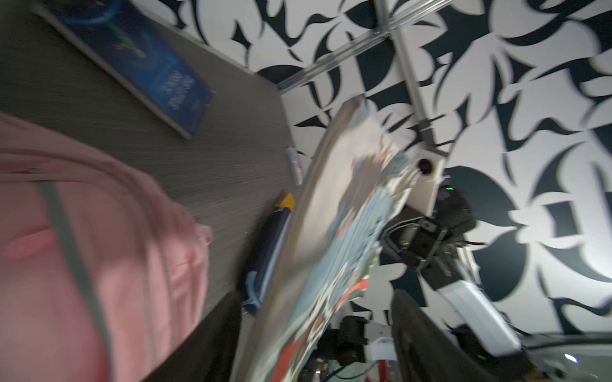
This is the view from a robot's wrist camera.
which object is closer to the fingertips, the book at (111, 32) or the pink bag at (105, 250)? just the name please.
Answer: the pink bag
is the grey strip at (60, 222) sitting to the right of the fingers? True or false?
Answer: false
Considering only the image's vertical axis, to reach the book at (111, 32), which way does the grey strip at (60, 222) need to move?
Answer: up
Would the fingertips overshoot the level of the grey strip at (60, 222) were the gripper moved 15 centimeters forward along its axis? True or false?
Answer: true
